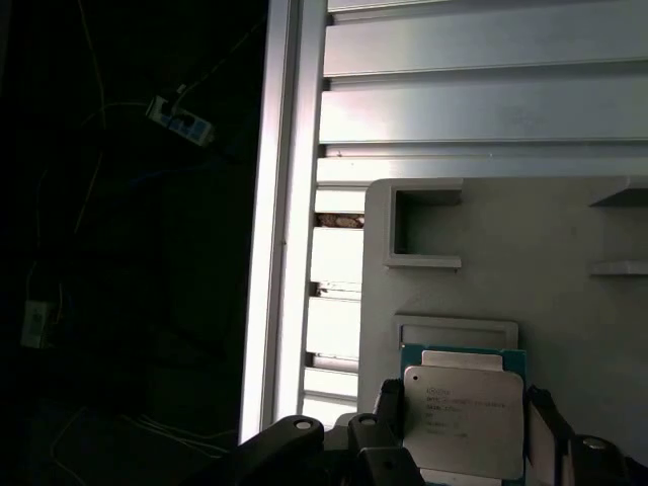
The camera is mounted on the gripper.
Question: Which object lies further away from the lens, the cpu seen at <465, 419> or the grey plastic fixture seen at <567, 254>? Answer in a sentence.
Answer: The grey plastic fixture, it's more distant.

Question: Which object lies further away from the lens, the point at <455, 410> or the point at <82, 309>? Answer in a sentence.
Answer: The point at <82, 309>, it's more distant.

Question: Which object lies further away from the lens, the point at <381, 466> or the point at <494, 343>? Answer in a sentence.
Answer: The point at <494, 343>, it's more distant.

Question: Which object lies further away from the lens, the point at <196, 366> or the point at <547, 448>? Answer in a sentence.
Answer: The point at <196, 366>, it's more distant.

